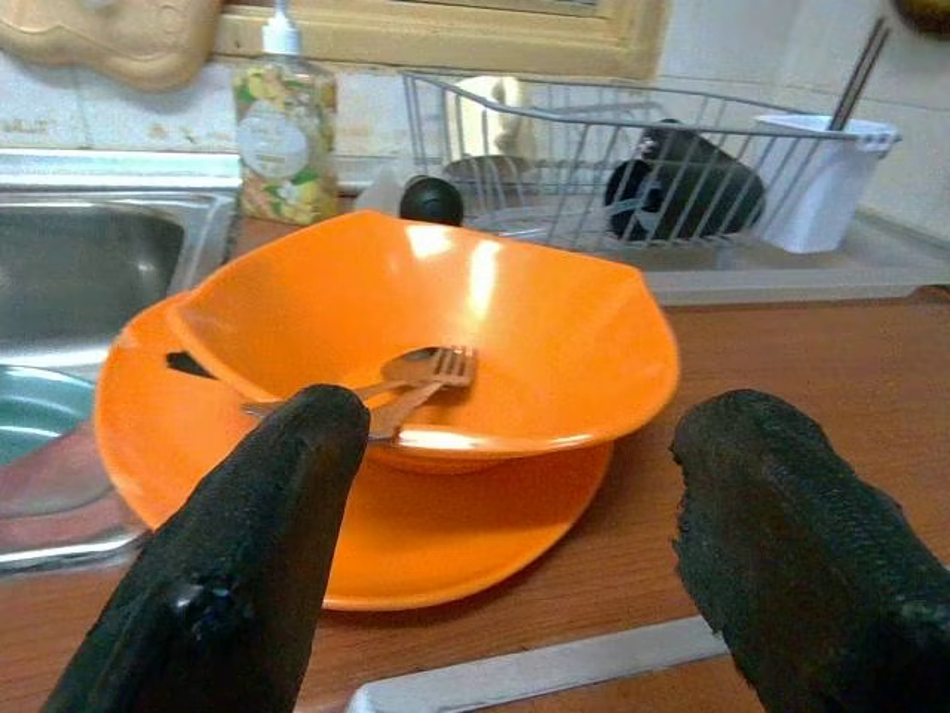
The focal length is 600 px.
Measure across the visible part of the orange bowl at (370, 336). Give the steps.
Physical span ≈ 18.1 cm
Endpoints: (178, 302), (673, 390)
Span in the image = √((673 − 178)² + (390 − 302)²) = 503 px
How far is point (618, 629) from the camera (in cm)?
19.2
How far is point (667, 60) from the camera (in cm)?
68.6
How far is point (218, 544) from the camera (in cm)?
6.2
